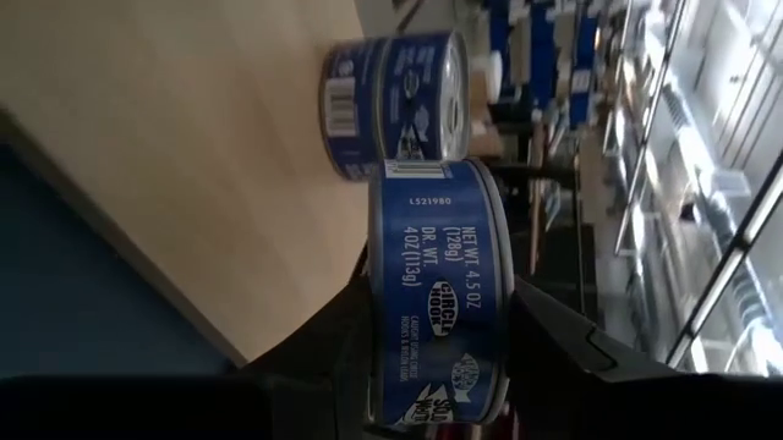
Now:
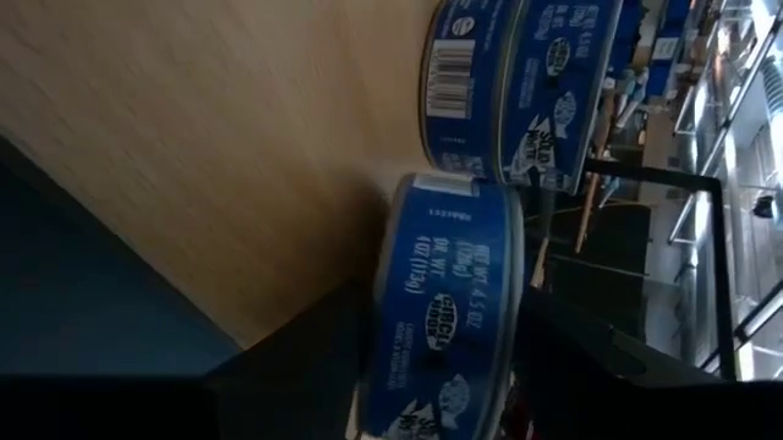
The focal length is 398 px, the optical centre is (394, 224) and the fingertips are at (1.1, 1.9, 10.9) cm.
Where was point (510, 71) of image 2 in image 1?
[381, 97]
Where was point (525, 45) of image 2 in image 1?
[389, 78]
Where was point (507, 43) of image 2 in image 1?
[377, 78]
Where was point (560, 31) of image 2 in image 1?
[411, 67]
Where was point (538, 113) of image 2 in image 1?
[404, 124]
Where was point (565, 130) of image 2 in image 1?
[425, 134]
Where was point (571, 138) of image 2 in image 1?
[431, 140]
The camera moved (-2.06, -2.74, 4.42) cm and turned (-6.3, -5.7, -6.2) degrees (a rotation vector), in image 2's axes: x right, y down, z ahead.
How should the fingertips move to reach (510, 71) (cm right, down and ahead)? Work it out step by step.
Same point in image 1: (381, 97)
Lens distortion: small
Without the rotation = (381, 97) rotated by (6.3, 5.7, 6.2) degrees = (438, 48)
Parallax in x = 438 − 510 = -72 px
Pixels from centre = 438 − 394 = 44 px
Depth = (focal length × move right − pixels from centre × move ahead) ÷ parallax = (398 × (-2.06) − 44 × 4.42) ÷ (-72) = (-819.88 − 194.48) ÷ (-72) = -1014.36 ÷ (-72) = 14.1 cm
Right of the camera = (x − centre x) × depth ÷ focal length = (510 − 394) × 14.1 ÷ 398 = 4.1 cm
Down from the camera = (y − centre y) × depth ÷ focal length = (71 − 224) × 14.1 ÷ 398 = -5.4 cm
From the fingertips = (right, down, depth) − fingertips = (4.1, -5.4, 14.1) − (1.1, 1.9, 10.9) = (3.0, -7.3, 3.2) cm
If I closed now, would that point be between the fingertips? no
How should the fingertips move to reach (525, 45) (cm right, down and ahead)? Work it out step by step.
Same point in image 1: (389, 78)
Lens distortion: small
Without the rotation = (389, 78) rotated by (6.3, 5.7, 6.2) degrees = (449, 28)
Parallax in x = 449 − 525 = -76 px
Pixels from centre = 449 − 394 = 55 px
Depth = (focal length × move right − pixels from centre × move ahead) ÷ parallax = (398 × (-2.06) − 55 × 4.42) ÷ (-76) = (-819.88 − 243.1) ÷ (-76) = -1062.98 ÷ (-76) = 14.0 cm
Right of the camera = (x − centre x) × depth ÷ focal length = (525 − 394) × 14.0 ÷ 398 = 4.6 cm
Down from the camera = (y − centre y) × depth ÷ focal length = (45 − 224) × 14.0 ÷ 398 = -6.3 cm
From the fingertips = (right, down, depth) − fingertips = (4.6, -6.3, 14.0) − (1.1, 1.9, 10.9) = (3.5, -8.2, 3.1) cm
If I closed now, would that point be between the fingertips? no
